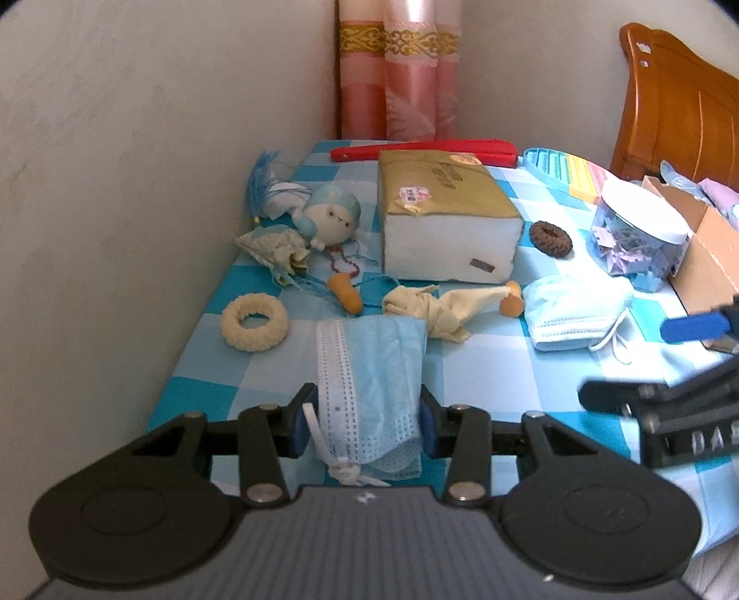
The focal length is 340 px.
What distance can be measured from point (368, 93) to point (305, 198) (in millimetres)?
419

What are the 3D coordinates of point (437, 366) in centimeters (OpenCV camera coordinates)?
(4.1, 3.3, 19.4)

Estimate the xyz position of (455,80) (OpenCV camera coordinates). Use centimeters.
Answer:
(18.3, -47.4, 57.7)

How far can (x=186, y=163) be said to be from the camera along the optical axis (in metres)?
0.187

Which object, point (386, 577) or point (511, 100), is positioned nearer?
point (386, 577)

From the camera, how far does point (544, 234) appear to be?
0.917 feet

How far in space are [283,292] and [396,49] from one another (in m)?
0.497

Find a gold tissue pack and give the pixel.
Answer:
(444,217)

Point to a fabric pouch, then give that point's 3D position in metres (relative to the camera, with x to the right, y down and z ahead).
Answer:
[273,247], at (-0.068, -0.046, 0.244)

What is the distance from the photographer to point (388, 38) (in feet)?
1.525

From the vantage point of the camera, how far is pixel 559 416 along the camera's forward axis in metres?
0.165

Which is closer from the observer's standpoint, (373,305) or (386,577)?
(386,577)

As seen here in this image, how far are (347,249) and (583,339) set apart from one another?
19.0 cm

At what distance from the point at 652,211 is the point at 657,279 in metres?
0.066

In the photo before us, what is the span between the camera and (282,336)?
0.204m

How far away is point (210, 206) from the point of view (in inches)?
8.99

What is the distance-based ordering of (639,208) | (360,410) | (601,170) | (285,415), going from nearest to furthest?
1. (285,415)
2. (360,410)
3. (639,208)
4. (601,170)

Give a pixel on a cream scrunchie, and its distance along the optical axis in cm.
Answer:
[254,322], 21.9 cm

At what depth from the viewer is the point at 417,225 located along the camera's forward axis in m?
0.214

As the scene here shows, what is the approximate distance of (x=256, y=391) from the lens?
18.0 centimetres

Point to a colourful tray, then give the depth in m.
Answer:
(568, 169), 0.448 m

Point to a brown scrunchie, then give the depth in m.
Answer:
(551,238), 0.274 m

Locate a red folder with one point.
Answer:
(479,149)
